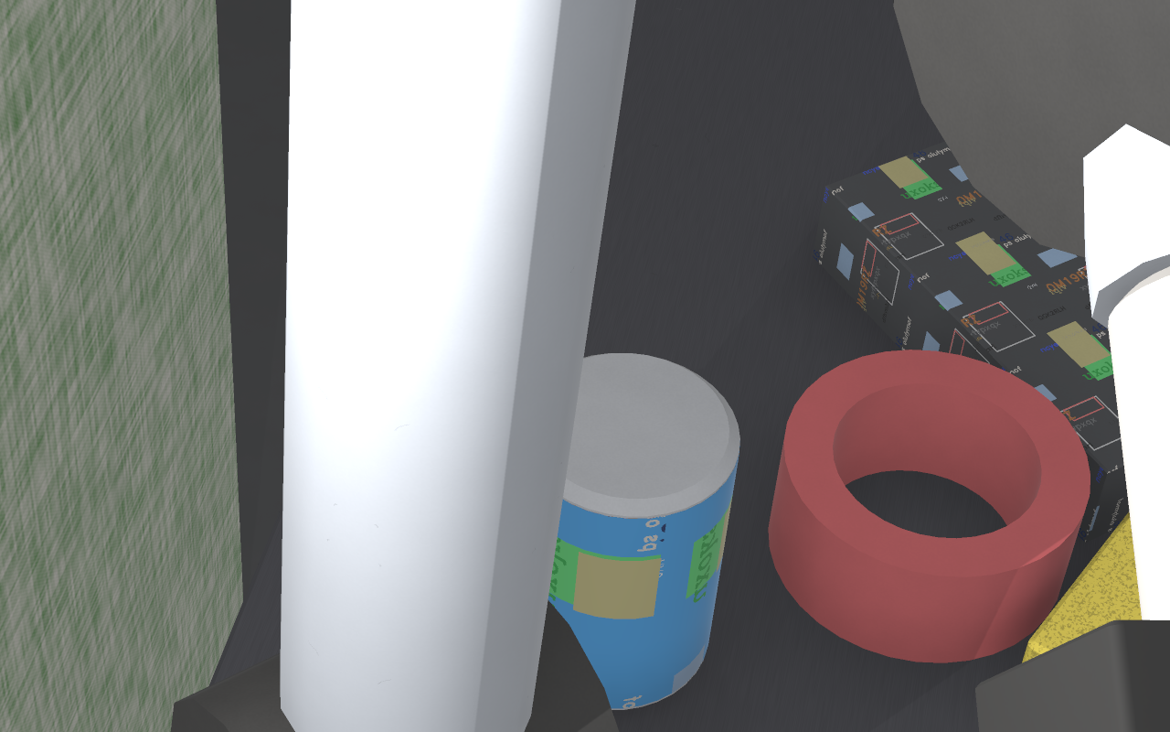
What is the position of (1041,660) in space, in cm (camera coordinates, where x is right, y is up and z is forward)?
(8.0, -5.2, 44.3)

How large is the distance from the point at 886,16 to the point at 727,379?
0.257 m

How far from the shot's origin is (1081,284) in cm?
99.5

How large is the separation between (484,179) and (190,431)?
0.988m

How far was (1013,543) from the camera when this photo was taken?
34.90 inches

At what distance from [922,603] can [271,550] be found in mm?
237

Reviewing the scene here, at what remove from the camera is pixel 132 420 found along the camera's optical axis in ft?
4.421

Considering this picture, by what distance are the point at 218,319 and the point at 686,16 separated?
436 millimetres

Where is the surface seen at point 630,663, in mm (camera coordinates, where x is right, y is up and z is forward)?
(15, -101, 860)

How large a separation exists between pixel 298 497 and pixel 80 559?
718mm

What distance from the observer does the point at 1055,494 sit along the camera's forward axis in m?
0.904

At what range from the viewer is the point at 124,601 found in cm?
140.5

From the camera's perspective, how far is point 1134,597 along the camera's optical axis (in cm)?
89.9

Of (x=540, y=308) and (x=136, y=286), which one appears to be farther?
(x=136, y=286)

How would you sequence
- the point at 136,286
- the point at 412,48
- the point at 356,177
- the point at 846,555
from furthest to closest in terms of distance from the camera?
the point at 136,286 > the point at 846,555 > the point at 356,177 > the point at 412,48

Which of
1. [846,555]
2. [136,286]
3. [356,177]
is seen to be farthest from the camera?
[136,286]

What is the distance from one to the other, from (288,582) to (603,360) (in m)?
0.226

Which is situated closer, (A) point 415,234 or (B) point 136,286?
(A) point 415,234

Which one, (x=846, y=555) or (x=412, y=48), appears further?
(x=846, y=555)

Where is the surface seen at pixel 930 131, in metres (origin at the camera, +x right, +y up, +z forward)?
(0.153, 0.104, 1.120)

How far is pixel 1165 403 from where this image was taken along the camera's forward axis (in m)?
0.459

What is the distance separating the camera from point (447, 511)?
0.591 m

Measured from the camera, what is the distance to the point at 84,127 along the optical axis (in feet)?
3.843
